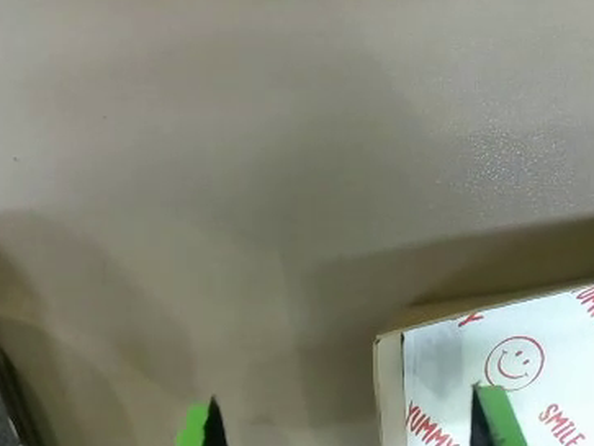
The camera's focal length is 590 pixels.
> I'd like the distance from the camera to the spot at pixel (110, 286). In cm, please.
15.8
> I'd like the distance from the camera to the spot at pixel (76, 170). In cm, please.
15.0
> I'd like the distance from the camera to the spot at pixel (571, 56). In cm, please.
14.0
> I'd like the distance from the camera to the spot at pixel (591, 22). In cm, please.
13.8
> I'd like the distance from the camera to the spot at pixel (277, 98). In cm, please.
14.5
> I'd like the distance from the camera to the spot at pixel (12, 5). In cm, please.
13.9
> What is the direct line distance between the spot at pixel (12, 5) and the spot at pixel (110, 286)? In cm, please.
8.1
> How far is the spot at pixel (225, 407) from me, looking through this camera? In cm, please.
16.7
